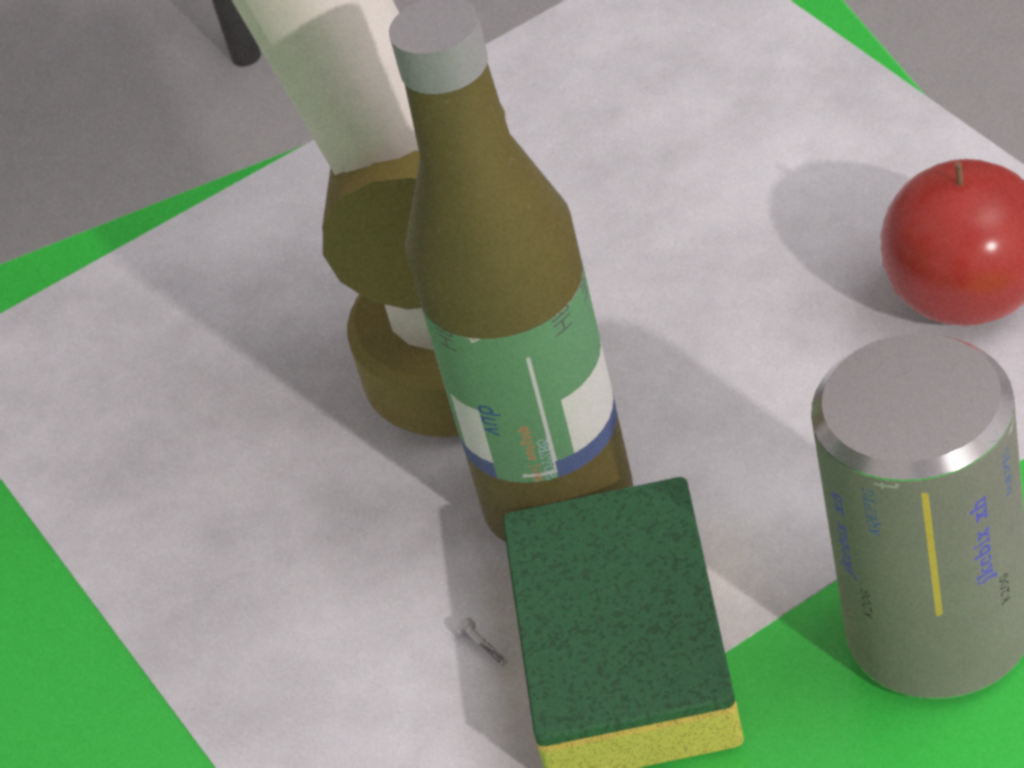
What's the length of the vector from the can at (924, 512) to the bottle at (501, 282)?
[A] 40.4 centimeters
[B] 26.0 centimeters
[C] 16.7 centimeters
-> C
Range to the bottle at (501, 282)?
[A] 169.1 centimeters
[B] 91.6 centimeters
-> B
If you stretched a string from the sponge at (620, 629) straight to the bolt at (470, 631), how long would it be?
[A] 3.9 centimeters
[B] 7.0 centimeters
-> B
For the log: distance between the spot at (567, 642) and the spot at (351, 235)?
[A] 17.6 centimeters
[B] 32.6 centimeters
-> A
The bolt at (470, 631) is how far from the camera?
[A] 397.3 centimeters
[B] 98.6 centimeters
[C] 197.9 centimeters
-> B
Tell me the distance between the camera and the spot at (351, 235).
[A] 99.6 centimeters
[B] 54.0 centimeters
-> A
How far is the spot at (905, 439) from where the picture was taken?
[A] 22.4 centimeters
[B] 85.4 centimeters
[C] 43.7 centimeters
-> B
does the can at (924, 512) sit further than 36 centimeters away from the lens
[A] Yes
[B] No
-> A
